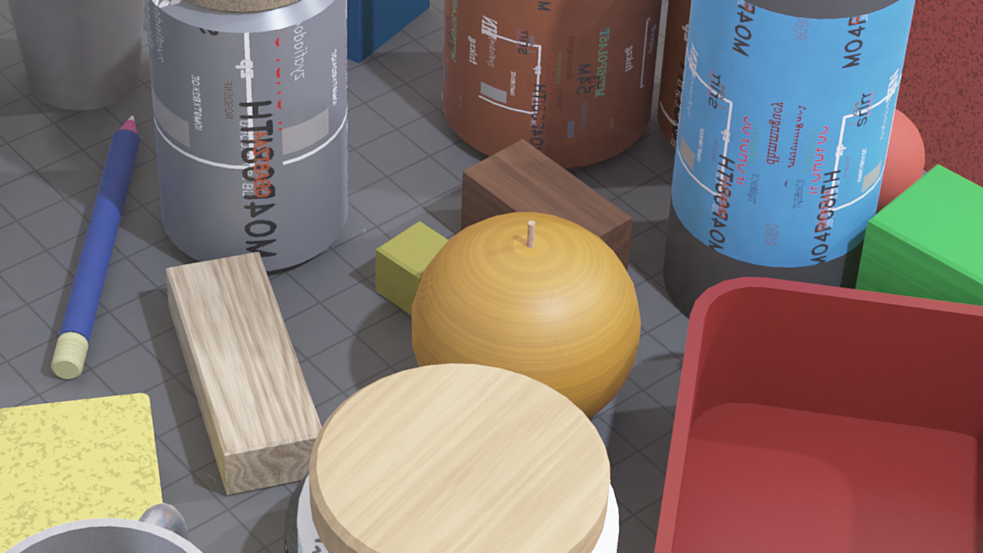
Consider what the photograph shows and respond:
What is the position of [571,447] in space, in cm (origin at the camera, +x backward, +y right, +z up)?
(-64.3, 2.2, -4.6)

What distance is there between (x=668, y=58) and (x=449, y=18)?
0.09 m

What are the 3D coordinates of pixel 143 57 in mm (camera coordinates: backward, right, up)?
(-1014, -147, 92)

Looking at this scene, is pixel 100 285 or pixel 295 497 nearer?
pixel 295 497

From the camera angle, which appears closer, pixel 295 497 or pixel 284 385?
pixel 295 497

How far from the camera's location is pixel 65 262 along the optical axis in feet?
3.01

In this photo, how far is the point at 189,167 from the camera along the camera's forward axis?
0.88 metres

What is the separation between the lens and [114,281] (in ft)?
2.98

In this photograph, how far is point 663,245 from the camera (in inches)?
36.80

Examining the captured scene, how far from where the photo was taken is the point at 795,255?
864 mm

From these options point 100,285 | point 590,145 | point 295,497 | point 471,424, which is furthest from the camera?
point 590,145

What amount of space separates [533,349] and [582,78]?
162 mm

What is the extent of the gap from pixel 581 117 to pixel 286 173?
0.13 metres

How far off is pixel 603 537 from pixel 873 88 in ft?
0.81

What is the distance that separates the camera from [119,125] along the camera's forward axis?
38.55 inches

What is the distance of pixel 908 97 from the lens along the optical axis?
145.6cm

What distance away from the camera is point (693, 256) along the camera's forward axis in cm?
88.4
